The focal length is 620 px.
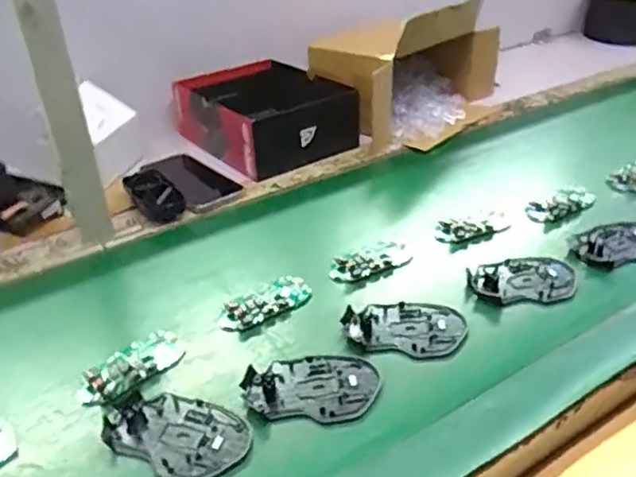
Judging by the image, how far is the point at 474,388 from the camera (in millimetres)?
529

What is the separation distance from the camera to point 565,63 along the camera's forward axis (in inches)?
49.48

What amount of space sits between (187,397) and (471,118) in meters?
0.691

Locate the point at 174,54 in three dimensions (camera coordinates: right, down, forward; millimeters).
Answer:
(-283, -362, 1223)

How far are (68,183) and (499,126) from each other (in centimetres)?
65.2

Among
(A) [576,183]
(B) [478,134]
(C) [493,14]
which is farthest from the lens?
(C) [493,14]

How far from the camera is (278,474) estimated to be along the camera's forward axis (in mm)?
464

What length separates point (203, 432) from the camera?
0.498m

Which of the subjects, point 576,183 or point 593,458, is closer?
point 593,458

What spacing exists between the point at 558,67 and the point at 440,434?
975mm

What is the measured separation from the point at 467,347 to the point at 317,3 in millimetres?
1039

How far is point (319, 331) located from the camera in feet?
1.954

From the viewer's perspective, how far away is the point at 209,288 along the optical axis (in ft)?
2.308

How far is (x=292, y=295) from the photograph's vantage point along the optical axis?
2.096 feet

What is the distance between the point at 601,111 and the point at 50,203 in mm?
876

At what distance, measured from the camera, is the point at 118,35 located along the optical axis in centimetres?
107.6

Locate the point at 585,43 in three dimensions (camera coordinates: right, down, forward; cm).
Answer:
(59.5, -43.4, 138.0)

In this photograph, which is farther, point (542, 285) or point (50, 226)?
point (50, 226)

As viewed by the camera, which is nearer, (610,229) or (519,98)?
(610,229)

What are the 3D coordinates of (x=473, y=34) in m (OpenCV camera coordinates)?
(0.258, -0.338, 1.030)

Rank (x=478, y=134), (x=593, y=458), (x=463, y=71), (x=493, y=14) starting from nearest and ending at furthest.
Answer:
1. (x=593, y=458)
2. (x=478, y=134)
3. (x=463, y=71)
4. (x=493, y=14)

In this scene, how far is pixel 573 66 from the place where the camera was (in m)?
1.246

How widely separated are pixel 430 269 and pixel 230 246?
23.7cm
